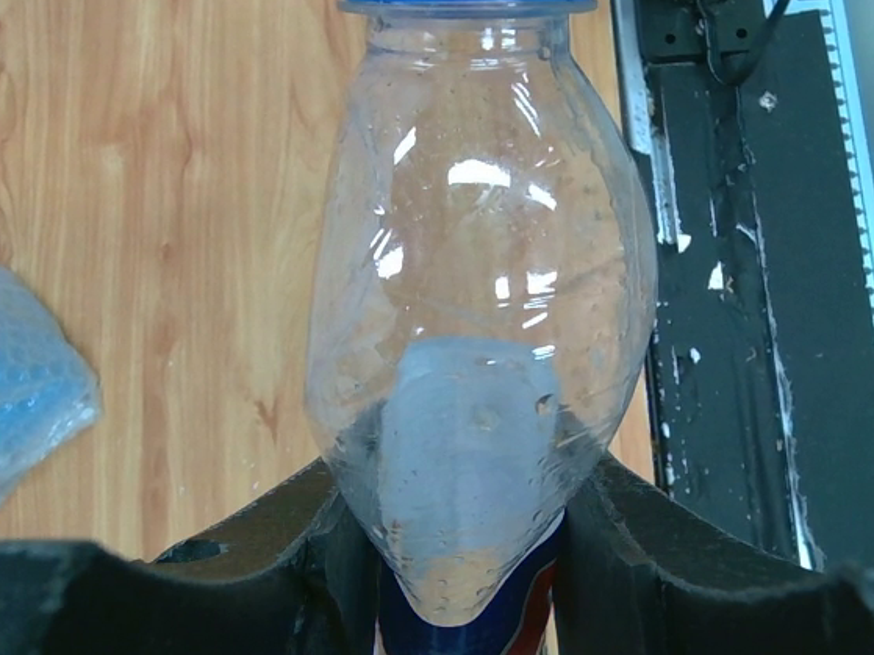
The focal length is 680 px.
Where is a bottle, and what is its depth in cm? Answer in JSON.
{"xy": [480, 324], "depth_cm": 8.0}
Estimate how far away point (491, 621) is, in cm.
9.9
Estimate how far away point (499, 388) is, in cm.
8.1
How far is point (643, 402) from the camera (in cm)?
35.8
